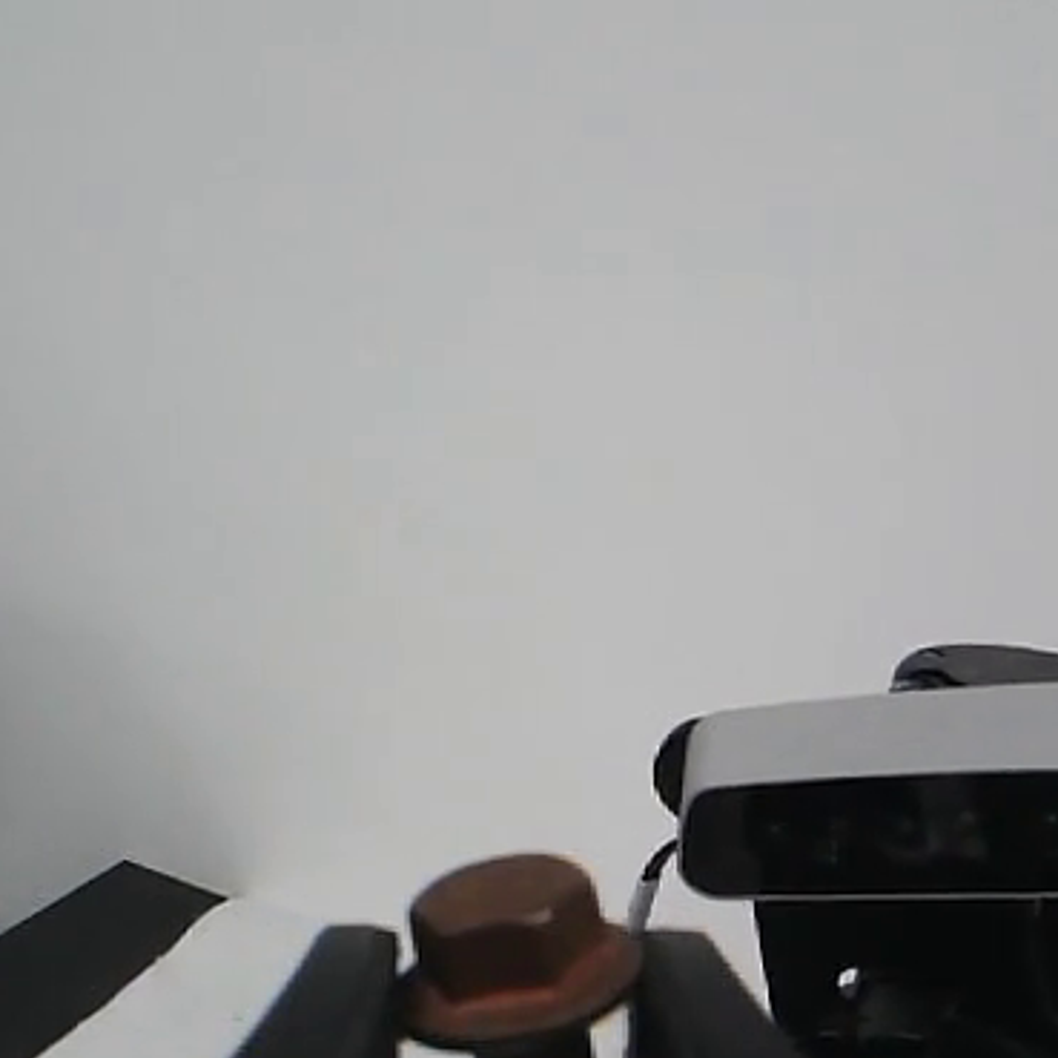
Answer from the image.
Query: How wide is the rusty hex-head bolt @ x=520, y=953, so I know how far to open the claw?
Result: 0.6 inches
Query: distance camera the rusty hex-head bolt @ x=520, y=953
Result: 4.2 inches
